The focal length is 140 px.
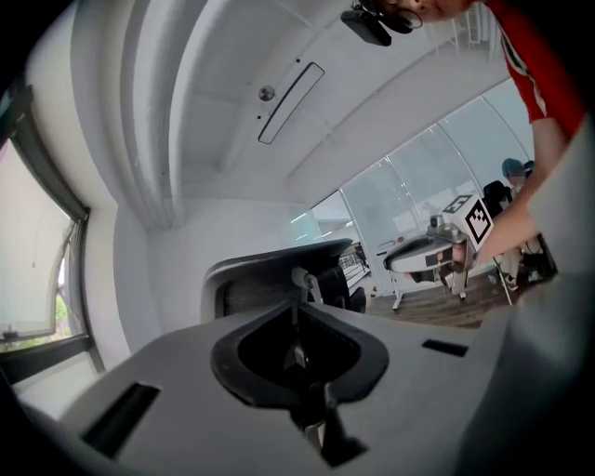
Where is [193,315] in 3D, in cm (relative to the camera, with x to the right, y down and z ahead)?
(-141.4, 108.2, 152.4)

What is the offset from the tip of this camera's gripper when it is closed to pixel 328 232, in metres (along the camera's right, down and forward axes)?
(0.826, -0.162, 3.526)

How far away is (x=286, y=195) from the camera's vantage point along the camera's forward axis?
339.3cm

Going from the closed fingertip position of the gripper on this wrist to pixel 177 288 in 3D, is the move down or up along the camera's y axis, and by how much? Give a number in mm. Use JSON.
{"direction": "down", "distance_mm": 653}

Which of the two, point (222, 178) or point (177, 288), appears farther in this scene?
point (222, 178)

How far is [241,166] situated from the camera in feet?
9.57

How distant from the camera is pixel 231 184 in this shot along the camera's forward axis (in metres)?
2.66

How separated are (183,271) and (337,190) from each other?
3162mm

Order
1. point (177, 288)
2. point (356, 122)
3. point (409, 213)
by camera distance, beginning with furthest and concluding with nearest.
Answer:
point (356, 122) → point (409, 213) → point (177, 288)

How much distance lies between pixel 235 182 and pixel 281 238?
5.059 feet

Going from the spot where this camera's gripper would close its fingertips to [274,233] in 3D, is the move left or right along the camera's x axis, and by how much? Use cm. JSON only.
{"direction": "left", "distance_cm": 45.4}

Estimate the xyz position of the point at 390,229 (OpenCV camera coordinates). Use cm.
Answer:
(162.2, -13.7, 218.7)

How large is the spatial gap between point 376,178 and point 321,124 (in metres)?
1.57

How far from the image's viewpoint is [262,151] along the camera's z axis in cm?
269.7

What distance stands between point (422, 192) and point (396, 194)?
17.11 inches

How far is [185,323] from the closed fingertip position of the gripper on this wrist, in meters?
2.29

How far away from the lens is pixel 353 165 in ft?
8.23

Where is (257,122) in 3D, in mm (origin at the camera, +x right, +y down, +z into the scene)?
(-693, -2049, 2045)

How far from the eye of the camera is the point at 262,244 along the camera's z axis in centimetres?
255.3

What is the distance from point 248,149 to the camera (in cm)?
254.3

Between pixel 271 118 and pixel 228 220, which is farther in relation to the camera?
pixel 228 220

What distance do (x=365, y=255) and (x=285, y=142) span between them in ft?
9.35

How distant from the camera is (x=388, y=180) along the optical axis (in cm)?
214.0

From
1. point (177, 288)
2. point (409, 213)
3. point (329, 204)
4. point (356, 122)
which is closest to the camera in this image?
point (177, 288)

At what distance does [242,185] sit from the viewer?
9.178ft

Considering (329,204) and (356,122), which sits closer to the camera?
(356,122)

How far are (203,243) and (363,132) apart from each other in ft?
11.45
